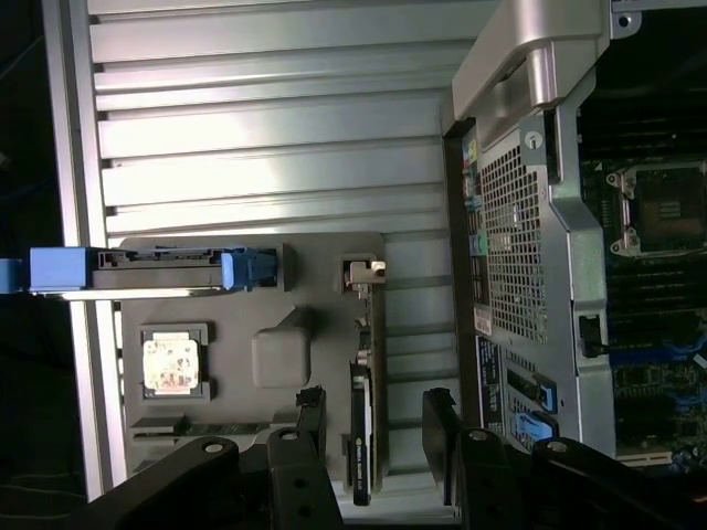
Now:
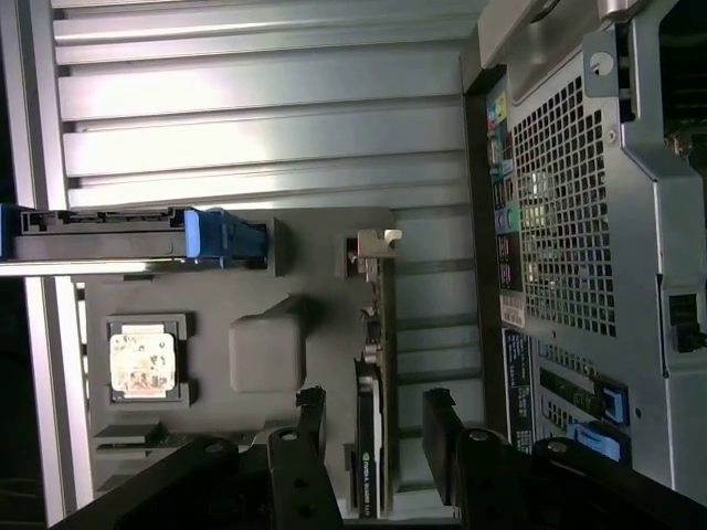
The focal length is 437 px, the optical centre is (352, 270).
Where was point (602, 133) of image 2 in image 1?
[537, 189]
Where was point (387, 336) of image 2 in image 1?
[375, 343]
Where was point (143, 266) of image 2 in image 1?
[187, 293]
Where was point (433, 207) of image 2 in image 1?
[418, 231]
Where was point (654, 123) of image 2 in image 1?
[573, 184]
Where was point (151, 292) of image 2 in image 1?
[178, 304]
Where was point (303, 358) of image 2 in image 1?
[308, 361]
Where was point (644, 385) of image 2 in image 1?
[565, 382]
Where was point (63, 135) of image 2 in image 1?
[102, 170]
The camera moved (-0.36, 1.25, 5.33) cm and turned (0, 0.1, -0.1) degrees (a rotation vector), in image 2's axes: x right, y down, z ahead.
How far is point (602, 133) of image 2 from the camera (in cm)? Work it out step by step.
Same point in image 1: (537, 189)
Lens distortion: small
Without the rotation = (537, 189) rotated by (0, -0.1, 0.1) degrees = (536, 189)
Disparity in x = 536 - 602 = -66 px
Pixels from centre = 536 - 352 = 184 px
Depth = (focal length * move right - pixels from centre * move ahead) / disparity = (437 * (-0.36) - 184 * 5.33) / (-66) = (-157.32 - 980.72) / (-66) = -1138.04 / (-66) = 17.2 cm
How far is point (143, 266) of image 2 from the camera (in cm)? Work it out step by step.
Same point in image 1: (187, 293)
Lens distortion: small
Without the rotation = (187, 293) rotated by (0, -0.1, 0.1) degrees = (186, 293)
Disparity in x = 186 - 143 = 43 px
Pixels from centre = 186 - 352 = -166 px
Depth = (focal length * move right - pixels from centre * move ahead) / disparity = (437 * (-0.36) - (-166) * 5.33) / 43 = (-157.32 - (-884.78)) / 43 = 727.46 / 43 = 16.9 cm
